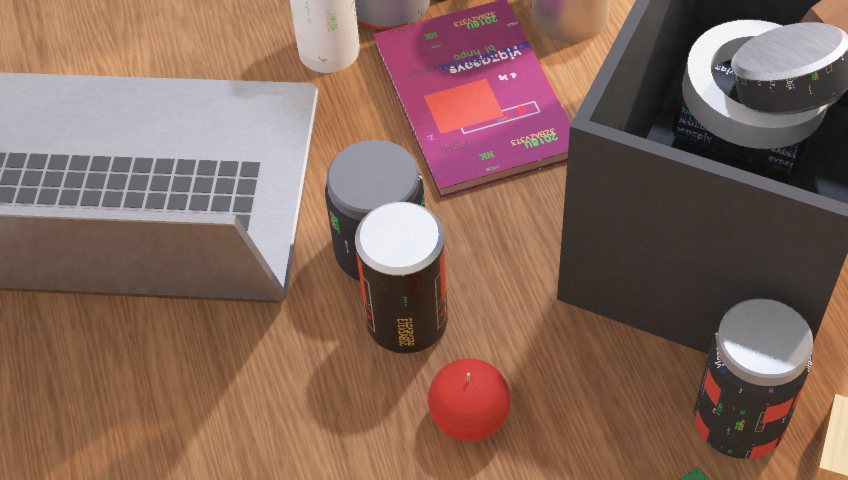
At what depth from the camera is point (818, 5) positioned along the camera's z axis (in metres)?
1.032

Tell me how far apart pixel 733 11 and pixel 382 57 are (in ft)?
1.051

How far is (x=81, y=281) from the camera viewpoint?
3.592 ft

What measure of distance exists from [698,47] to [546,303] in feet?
0.779

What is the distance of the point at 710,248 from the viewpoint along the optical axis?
972mm

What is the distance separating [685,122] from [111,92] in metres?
0.516

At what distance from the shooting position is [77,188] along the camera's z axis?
3.888ft

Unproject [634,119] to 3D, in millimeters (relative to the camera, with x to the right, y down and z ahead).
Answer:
(171, -98, 1111)

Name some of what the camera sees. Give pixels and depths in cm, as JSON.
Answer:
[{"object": "laptop", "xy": [152, 169], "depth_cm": 119.4}, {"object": "book", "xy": [475, 97], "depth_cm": 122.5}]

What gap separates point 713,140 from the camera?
3.780 ft

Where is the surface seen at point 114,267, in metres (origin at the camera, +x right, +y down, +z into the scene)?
(-0.236, 0.021, 1.044)

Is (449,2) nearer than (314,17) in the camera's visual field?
No

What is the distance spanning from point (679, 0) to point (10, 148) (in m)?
0.596

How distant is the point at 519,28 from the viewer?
1.271 m

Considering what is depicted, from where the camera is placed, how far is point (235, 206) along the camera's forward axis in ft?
3.825

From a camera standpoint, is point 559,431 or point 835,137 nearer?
point 559,431

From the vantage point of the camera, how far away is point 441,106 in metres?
1.220
